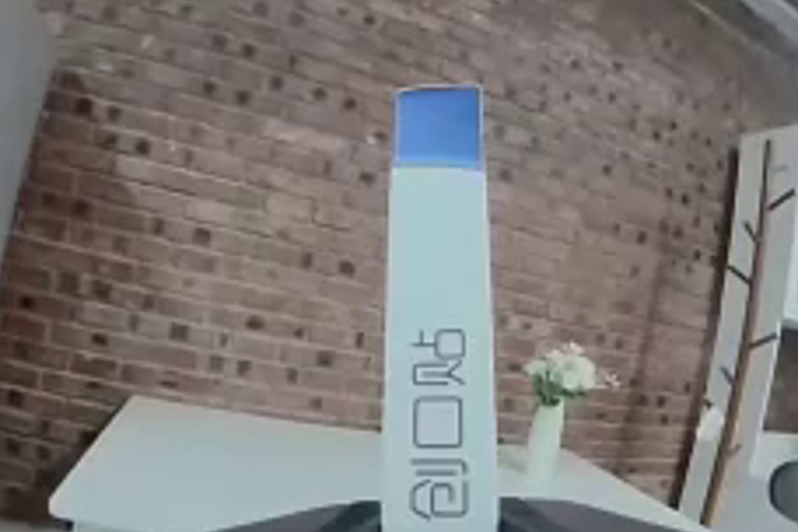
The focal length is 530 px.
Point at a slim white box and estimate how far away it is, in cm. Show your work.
Location: (435, 498)
Edges: (386, 416), (495, 416)
Size in the image = 495 - 386 = 109 px
Actual size: about 2.3 cm
Distance from the camera = focal length * actual size / size in the image = 530 * 2.3 / 109 = 11.2 cm
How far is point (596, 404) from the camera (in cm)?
163.9
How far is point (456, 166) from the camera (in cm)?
12.4
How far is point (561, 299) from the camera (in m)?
1.59
